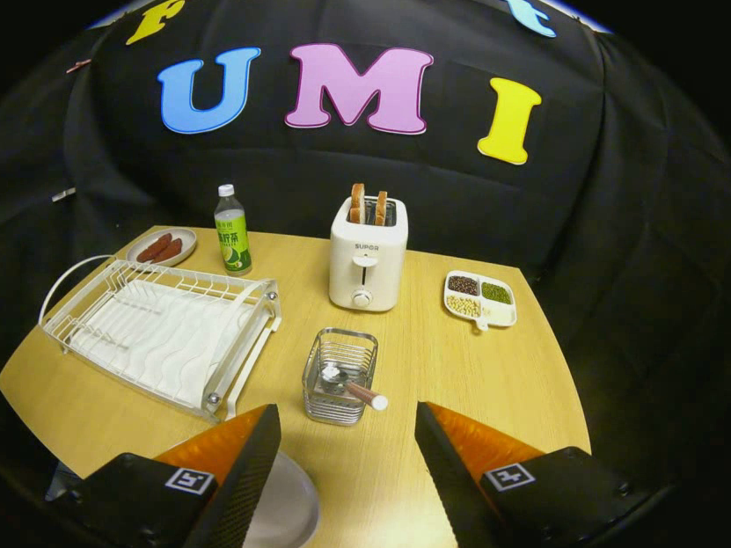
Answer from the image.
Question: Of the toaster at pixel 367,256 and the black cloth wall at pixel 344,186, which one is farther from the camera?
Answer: the black cloth wall

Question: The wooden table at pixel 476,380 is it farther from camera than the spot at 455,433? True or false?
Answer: true

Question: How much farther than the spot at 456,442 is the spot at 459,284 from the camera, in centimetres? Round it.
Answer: approximately 45 cm

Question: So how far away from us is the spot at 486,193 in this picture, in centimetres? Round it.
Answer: approximately 71 cm

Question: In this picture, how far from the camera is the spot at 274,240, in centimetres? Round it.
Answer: approximately 68 cm

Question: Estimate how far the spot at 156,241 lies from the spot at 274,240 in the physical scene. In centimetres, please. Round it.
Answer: approximately 34 cm

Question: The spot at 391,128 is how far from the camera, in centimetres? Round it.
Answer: approximately 61 cm

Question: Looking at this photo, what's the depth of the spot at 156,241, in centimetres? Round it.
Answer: approximately 62 cm

